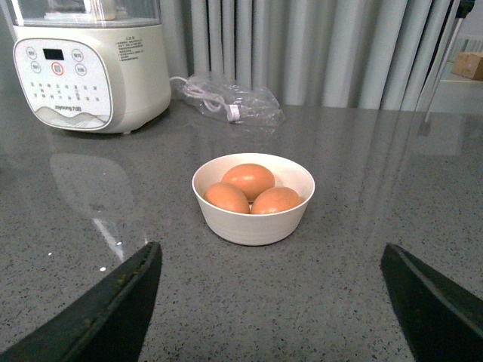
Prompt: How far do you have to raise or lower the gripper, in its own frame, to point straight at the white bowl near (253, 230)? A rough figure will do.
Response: 9 centimeters down

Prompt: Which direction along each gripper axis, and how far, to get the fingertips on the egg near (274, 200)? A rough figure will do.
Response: 2 centimeters right, 7 centimeters down and 15 centimeters forward

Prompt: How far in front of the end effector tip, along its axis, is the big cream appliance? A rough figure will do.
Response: 37 centimeters

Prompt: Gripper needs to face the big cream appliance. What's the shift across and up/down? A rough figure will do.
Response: 22 centimeters left and 2 centimeters up

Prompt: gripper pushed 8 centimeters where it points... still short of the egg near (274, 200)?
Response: Yes

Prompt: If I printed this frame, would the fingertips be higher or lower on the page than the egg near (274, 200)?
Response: Lower

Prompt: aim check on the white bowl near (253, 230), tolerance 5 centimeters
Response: No

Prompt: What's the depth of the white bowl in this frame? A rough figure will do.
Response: 25 centimeters

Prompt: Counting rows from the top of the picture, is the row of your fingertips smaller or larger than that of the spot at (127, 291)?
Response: Smaller

